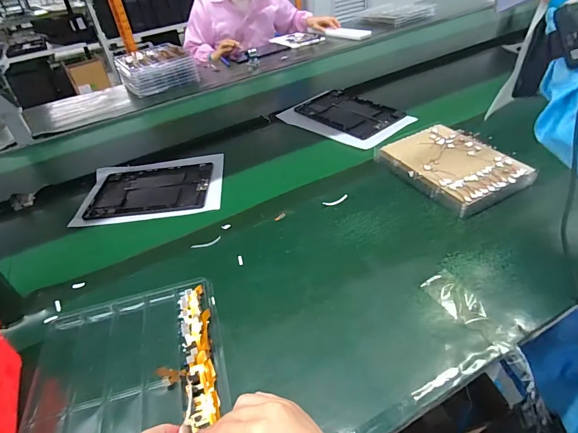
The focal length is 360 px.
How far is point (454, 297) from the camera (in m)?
0.443
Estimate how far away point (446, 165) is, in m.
0.619
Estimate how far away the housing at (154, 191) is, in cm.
72.1
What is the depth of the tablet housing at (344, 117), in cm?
88.3
